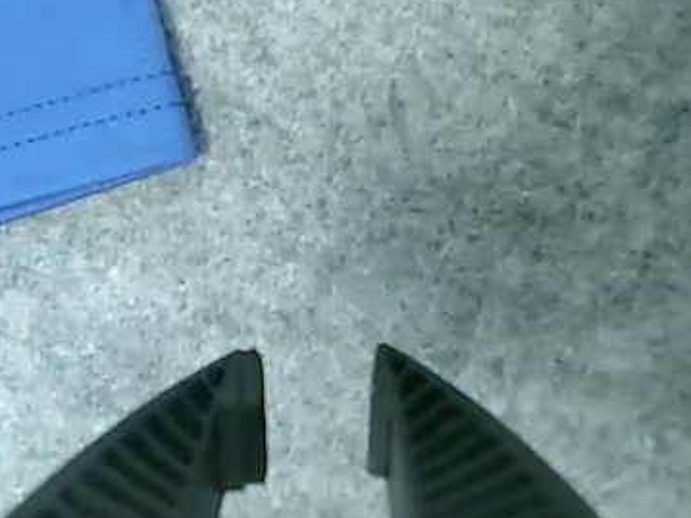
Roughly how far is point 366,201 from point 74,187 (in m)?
0.06

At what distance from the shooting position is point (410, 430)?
0.11m

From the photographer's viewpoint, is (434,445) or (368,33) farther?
(368,33)

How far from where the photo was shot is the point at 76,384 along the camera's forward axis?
6.80 inches

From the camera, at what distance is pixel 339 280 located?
0.549ft

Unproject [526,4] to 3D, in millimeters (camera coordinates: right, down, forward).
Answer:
(33, -46, 157)

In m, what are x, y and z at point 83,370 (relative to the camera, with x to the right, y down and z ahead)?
(-0.052, 0.022, 0.172)

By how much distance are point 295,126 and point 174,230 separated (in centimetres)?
3.1

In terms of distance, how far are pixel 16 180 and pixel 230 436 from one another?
0.247 ft

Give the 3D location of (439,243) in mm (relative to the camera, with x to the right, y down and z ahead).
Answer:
(18, -3, 165)

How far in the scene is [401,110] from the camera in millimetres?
162

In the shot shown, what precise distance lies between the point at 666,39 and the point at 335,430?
95 millimetres

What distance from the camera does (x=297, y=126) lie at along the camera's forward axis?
0.16 metres

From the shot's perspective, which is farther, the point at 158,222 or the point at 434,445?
the point at 158,222

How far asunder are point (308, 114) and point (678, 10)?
69 millimetres

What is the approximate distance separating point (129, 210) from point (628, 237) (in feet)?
0.31

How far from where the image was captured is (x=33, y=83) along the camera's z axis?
0.16 m

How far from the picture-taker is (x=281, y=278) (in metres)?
0.17

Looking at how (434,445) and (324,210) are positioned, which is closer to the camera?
(434,445)

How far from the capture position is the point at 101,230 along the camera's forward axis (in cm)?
16.8

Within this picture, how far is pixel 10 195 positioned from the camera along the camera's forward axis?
16.3 cm
